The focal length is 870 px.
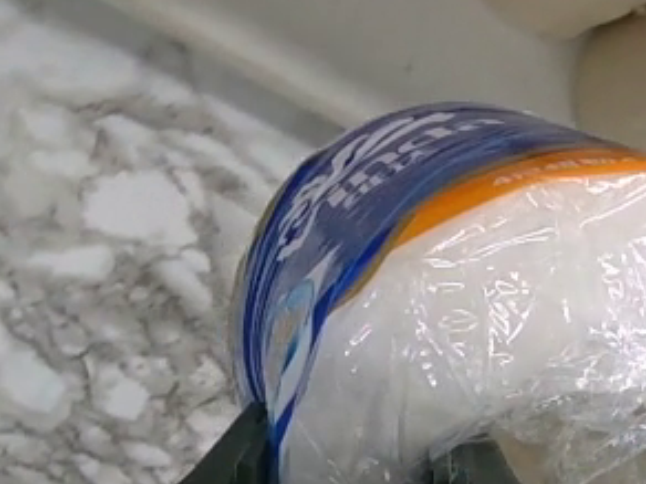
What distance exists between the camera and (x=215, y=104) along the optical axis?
48.9 centimetres

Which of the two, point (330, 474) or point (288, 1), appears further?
point (288, 1)

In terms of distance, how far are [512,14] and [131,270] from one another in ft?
0.828

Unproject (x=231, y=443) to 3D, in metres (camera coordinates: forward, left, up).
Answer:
(0.122, 0.013, -0.028)

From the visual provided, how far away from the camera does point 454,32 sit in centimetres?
48.5

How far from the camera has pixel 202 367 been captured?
0.467 metres

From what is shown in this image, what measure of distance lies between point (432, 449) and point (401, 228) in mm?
31

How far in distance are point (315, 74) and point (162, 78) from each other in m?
0.087

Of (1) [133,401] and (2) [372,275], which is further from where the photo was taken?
(1) [133,401]

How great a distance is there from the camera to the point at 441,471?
11.3cm

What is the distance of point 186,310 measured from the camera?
467 mm

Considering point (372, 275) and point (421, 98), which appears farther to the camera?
point (421, 98)

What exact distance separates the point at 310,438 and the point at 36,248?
0.354 meters

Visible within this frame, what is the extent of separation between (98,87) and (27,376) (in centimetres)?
15.0

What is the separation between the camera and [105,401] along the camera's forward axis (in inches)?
17.46

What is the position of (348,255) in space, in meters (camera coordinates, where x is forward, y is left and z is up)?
(0.117, -0.004, -0.002)

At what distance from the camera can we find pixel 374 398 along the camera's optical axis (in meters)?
0.113

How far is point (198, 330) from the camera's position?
46.8cm

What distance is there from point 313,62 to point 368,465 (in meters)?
0.351

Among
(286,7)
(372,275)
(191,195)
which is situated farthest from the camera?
(191,195)

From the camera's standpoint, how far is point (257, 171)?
494mm

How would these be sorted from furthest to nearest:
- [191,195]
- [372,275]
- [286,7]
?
[191,195] > [286,7] > [372,275]

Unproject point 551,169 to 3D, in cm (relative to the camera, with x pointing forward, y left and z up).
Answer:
(11.5, -3.1, 1.0)
